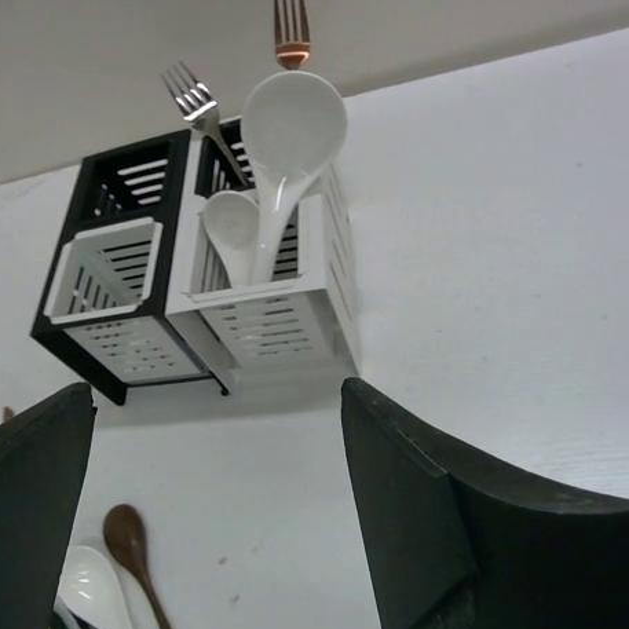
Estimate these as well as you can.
the taller white soup spoon at (291, 125) less than 500mm from the end effector fingertips Yep
Before grasping the copper fork at (288, 22), should you move the gripper right? Yep
How far is the fingertip position from the silver fork at (192, 91)? 347mm
What's the sideways correction so the jaws line up with the shorter white soup spoon at (230, 229)? 3mm to the right
